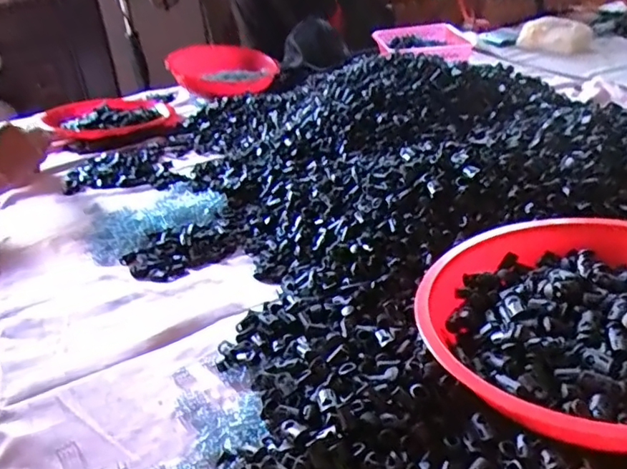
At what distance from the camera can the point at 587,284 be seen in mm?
429

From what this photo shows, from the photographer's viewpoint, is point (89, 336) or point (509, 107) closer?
point (89, 336)

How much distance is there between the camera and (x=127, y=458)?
41.8 cm

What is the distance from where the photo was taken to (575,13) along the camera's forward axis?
1960 millimetres

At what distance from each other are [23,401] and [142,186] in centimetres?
44.1

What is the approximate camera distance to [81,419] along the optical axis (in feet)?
1.503

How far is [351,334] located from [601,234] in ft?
0.806

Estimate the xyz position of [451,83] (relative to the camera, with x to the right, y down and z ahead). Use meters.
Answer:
(0.205, -0.224, 0.804)

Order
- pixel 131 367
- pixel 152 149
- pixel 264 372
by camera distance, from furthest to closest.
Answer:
pixel 152 149
pixel 131 367
pixel 264 372

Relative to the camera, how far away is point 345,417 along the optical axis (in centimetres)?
38.1

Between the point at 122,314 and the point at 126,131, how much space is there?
560mm

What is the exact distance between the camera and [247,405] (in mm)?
446

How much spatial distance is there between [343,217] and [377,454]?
0.317 metres

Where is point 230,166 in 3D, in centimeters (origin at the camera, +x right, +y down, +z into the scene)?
(-13.1, -10.7, 85.8)

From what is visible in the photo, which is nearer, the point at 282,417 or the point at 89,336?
the point at 282,417

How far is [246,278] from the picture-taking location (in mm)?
619

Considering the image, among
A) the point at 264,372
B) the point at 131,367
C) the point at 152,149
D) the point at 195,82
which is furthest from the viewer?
the point at 195,82

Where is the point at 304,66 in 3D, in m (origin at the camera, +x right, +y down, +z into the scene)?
(-0.020, -0.370, 1.197)

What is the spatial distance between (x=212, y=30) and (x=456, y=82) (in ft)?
5.943

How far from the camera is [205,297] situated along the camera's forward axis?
593 mm

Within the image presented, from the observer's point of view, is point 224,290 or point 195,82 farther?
point 195,82

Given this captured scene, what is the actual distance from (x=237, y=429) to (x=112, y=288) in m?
0.282

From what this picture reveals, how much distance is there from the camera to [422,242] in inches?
22.01
